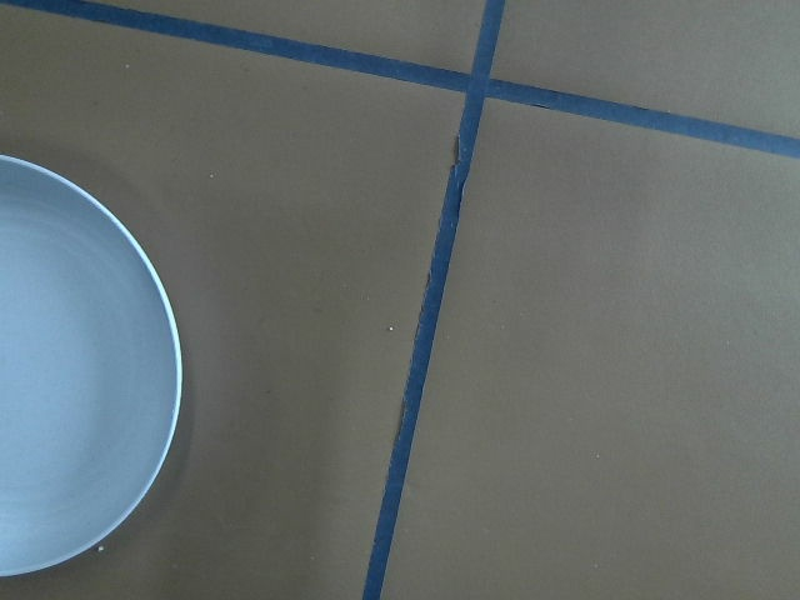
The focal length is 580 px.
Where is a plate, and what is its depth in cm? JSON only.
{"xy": [90, 349], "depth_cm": 32.6}
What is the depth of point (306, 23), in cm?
31.7
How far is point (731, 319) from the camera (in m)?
0.321
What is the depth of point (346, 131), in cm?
32.0
